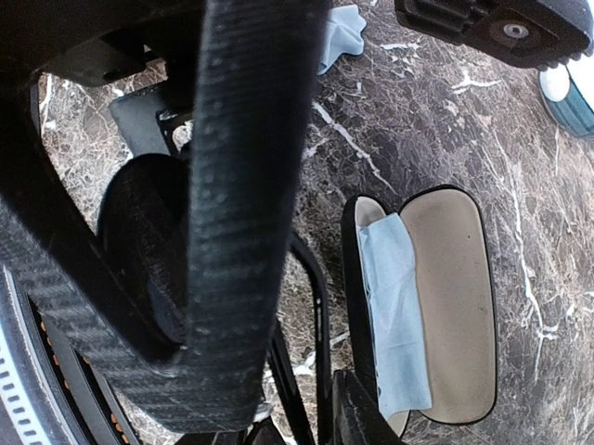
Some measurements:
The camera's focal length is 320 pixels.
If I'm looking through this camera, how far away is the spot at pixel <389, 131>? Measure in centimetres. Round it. That's 22 centimetres.
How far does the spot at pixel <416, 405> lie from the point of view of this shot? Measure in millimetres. 178 millimetres, roughly.
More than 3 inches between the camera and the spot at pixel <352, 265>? yes
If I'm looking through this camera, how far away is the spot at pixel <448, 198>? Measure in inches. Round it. Depth: 7 inches.
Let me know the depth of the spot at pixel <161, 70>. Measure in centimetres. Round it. Its depth is about 22 centimetres.
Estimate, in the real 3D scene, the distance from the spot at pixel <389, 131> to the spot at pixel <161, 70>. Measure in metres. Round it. Best guess: 0.19 metres.
